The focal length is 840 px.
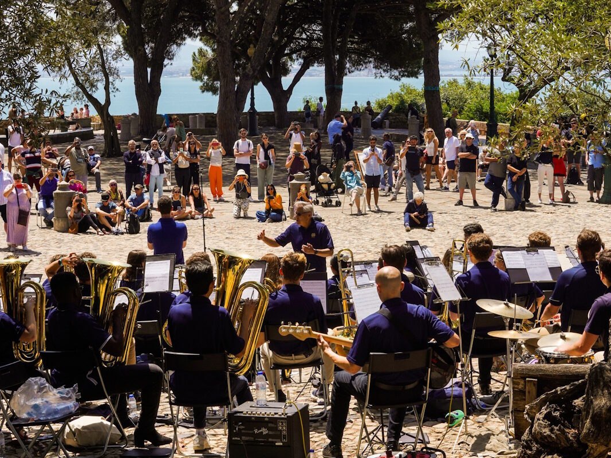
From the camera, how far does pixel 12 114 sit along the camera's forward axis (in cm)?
822

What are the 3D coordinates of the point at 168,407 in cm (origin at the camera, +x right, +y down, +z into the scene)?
(-134, 175, 821)

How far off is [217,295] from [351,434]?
1651 mm

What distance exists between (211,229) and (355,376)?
11940mm

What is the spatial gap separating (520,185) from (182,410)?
1316cm

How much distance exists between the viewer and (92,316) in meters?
6.61

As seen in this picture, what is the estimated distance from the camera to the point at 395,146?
33.3 m

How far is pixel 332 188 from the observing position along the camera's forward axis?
2101cm

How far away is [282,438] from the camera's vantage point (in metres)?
5.75

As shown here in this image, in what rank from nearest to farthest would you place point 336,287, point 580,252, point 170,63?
point 580,252 < point 336,287 < point 170,63

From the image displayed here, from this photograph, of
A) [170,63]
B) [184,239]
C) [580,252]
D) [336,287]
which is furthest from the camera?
[170,63]

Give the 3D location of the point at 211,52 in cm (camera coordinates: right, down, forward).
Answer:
(-542, -1016, 4833)

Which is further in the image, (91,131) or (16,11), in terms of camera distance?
(91,131)

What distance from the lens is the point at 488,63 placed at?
21.8ft

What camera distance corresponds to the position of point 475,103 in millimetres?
41484

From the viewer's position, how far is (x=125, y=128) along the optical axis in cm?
3523

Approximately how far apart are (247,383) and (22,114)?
3746mm

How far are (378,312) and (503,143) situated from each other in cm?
171

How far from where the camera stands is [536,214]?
1882 cm

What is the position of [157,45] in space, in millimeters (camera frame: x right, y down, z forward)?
(-5945, -7387, 33739)

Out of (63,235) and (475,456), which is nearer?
(475,456)

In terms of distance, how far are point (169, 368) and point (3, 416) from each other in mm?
1331
